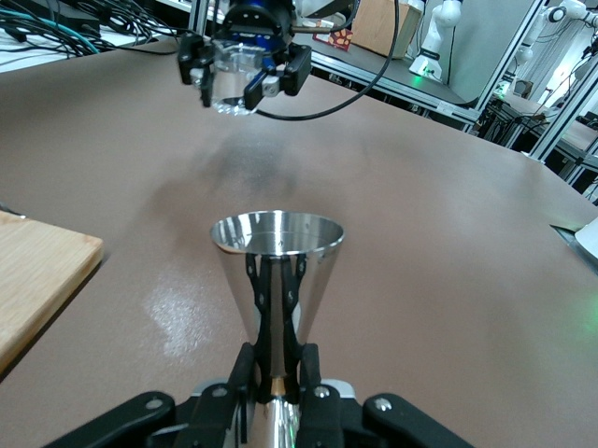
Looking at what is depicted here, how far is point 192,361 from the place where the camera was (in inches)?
9.42

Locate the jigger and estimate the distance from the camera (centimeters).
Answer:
[276, 281], 11.5 centimeters

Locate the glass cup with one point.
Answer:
[238,78]

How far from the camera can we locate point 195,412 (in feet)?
0.35

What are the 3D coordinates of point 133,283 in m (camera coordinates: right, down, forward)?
(-0.129, 0.042, 0.275)

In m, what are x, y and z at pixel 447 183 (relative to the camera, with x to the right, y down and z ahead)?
(0.285, -0.088, 0.711)

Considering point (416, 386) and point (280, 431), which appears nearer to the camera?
point (280, 431)

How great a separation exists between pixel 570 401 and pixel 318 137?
1.763 ft

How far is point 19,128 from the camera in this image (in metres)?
0.40

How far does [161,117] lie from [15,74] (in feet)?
0.66

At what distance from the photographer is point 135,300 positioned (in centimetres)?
26.4

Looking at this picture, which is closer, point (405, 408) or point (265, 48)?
point (405, 408)

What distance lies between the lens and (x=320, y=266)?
121 millimetres

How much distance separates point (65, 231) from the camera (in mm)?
271

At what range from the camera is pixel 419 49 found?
241.3cm

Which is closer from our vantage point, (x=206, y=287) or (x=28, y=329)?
(x=28, y=329)

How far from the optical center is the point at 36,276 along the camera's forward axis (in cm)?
23.3

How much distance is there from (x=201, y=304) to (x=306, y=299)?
17.9 cm

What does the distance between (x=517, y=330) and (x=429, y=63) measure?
2266 millimetres
